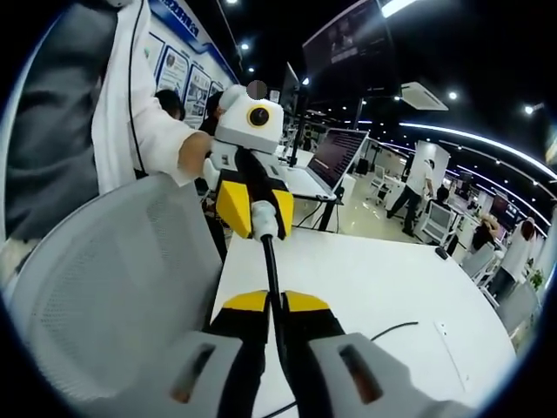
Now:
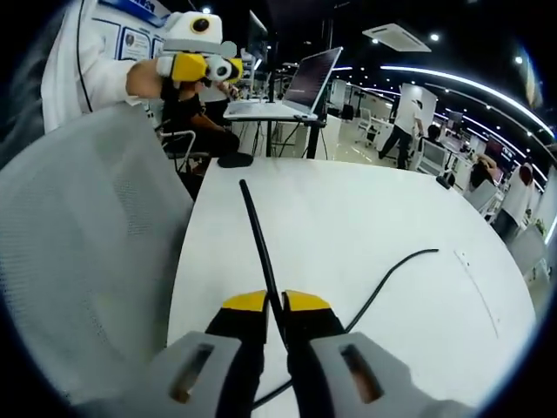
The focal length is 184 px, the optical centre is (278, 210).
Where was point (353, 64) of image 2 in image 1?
[374, 119]
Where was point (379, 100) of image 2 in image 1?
[394, 155]
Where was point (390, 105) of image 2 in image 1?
[404, 161]
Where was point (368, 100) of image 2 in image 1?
[384, 155]
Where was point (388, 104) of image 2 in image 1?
[402, 159]
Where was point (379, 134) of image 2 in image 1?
[390, 193]
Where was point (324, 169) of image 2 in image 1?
[334, 242]
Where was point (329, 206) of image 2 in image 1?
[333, 282]
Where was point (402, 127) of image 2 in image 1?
[413, 188]
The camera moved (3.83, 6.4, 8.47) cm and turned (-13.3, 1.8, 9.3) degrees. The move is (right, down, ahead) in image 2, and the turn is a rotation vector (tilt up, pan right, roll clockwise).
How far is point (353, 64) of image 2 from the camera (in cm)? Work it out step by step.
Match in image 1: (374, 119)
Lens distortion: too large to triangulate
Depth by eye ≈ 376.5 cm
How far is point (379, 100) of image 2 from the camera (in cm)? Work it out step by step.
Match in image 1: (394, 155)
Lens distortion: too large to triangulate
Depth by eye ≈ 424.2 cm
